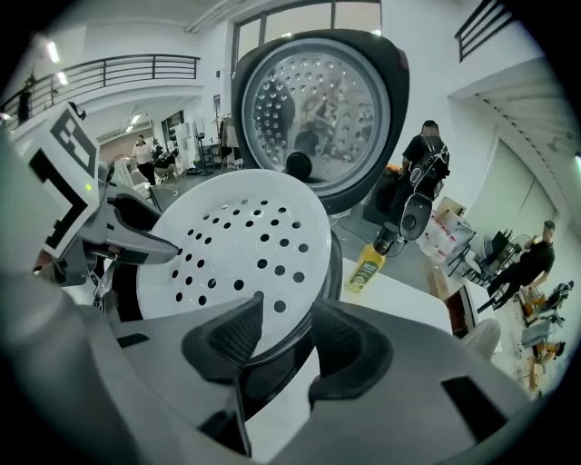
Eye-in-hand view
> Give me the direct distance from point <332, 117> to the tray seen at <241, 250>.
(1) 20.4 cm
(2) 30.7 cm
(1) 20.4 cm
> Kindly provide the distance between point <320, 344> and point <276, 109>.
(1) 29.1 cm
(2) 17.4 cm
(1) 29.1 cm
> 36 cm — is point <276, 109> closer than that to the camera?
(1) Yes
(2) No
(1) Yes
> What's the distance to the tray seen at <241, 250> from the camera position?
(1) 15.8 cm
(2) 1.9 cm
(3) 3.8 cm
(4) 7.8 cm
(1) 15.8 cm
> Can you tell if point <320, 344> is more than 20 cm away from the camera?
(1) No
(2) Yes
(1) No
